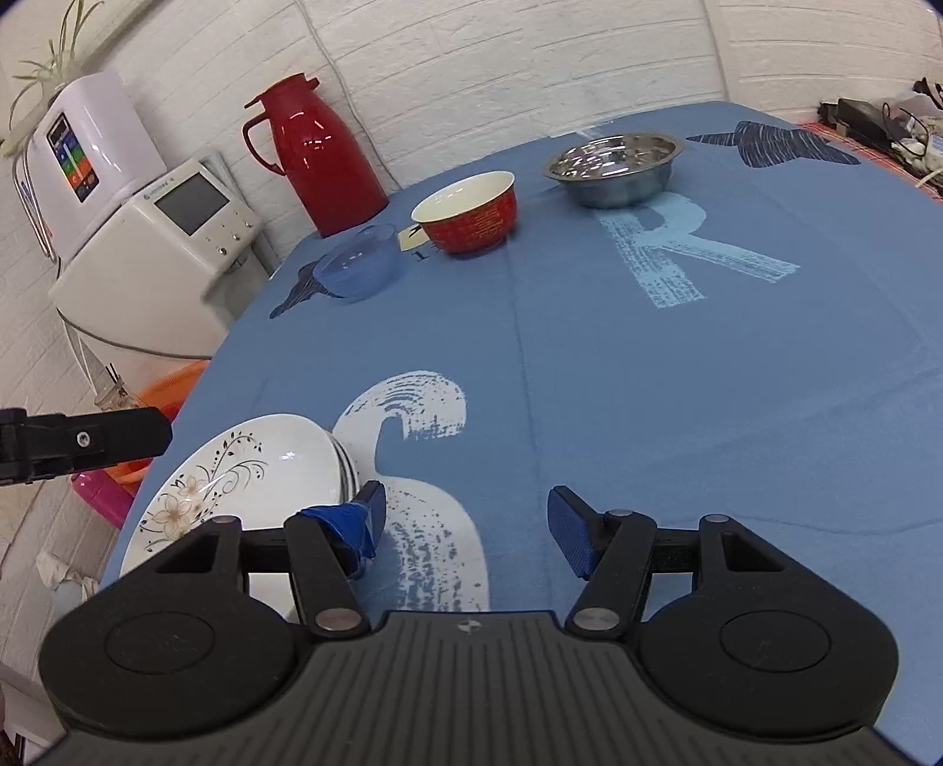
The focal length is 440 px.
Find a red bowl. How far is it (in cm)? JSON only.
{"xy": [472, 214], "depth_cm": 37.2}
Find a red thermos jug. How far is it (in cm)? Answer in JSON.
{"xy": [329, 171], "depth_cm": 64.8}
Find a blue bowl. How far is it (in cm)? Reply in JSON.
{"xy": [365, 264], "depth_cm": 41.7}
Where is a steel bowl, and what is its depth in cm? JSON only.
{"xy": [604, 179], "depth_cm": 34.5}
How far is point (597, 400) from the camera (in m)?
0.235
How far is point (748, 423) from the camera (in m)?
0.185
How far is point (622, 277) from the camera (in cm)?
30.7
